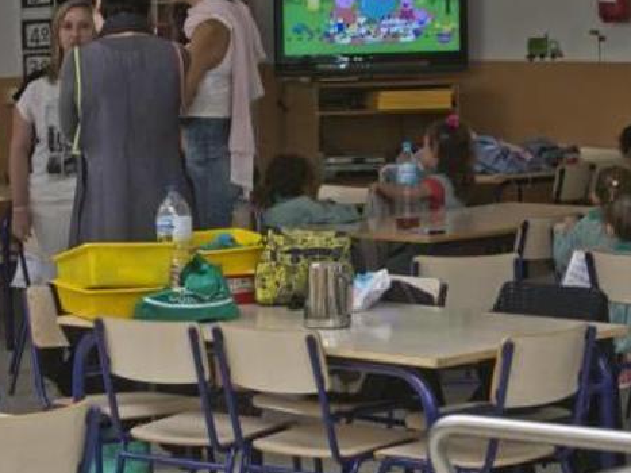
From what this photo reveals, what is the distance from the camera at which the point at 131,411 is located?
7.01 m

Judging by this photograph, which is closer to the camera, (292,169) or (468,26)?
(292,169)

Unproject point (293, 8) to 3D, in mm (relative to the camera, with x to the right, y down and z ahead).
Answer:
(-135, -1422, 14396)

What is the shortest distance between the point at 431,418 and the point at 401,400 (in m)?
0.92

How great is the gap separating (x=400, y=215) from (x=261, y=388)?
3.72m

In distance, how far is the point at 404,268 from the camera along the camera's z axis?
384 inches

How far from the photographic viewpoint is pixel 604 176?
9.04m

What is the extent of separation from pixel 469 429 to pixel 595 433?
0.25 m

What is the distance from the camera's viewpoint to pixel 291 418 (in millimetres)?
7009

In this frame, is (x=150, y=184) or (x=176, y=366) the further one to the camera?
(x=150, y=184)

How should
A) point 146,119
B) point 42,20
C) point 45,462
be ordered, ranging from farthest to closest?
point 42,20 → point 146,119 → point 45,462

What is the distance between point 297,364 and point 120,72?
1934mm

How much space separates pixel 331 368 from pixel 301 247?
742 millimetres

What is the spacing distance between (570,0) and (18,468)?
9.64 m

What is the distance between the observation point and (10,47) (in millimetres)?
13121

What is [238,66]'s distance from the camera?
853 cm

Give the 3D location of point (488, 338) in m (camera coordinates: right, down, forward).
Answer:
(0.47, 0.28, 6.31)

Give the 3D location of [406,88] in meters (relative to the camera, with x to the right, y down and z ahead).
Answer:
(0.57, -0.94, 14.54)

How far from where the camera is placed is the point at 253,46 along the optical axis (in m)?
8.72

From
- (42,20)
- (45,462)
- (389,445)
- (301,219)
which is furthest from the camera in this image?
(42,20)

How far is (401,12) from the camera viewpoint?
14.4 metres

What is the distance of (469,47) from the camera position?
48.7ft
